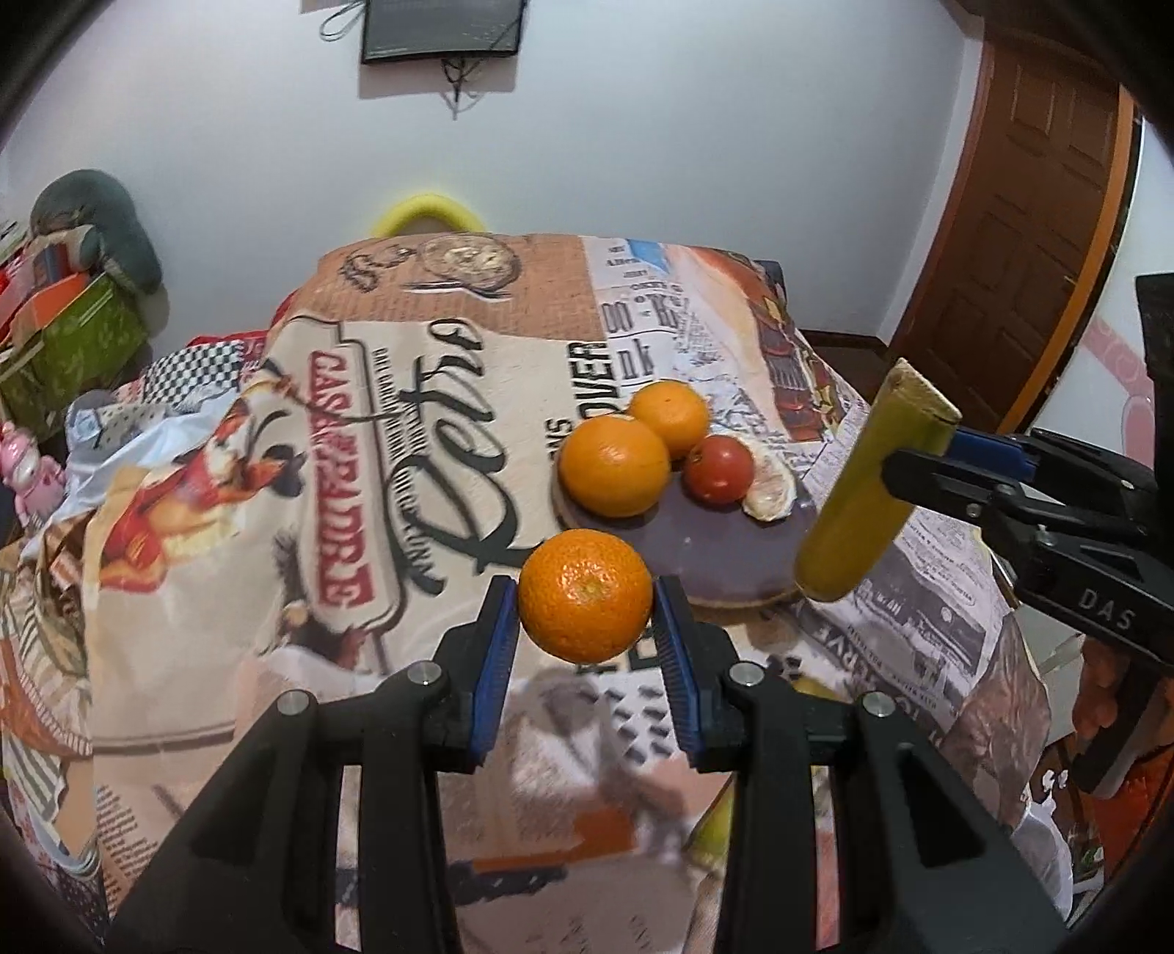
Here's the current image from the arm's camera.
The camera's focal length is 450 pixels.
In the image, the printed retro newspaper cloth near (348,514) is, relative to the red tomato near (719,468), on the left.
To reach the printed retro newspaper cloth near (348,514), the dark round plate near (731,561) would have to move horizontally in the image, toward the left.
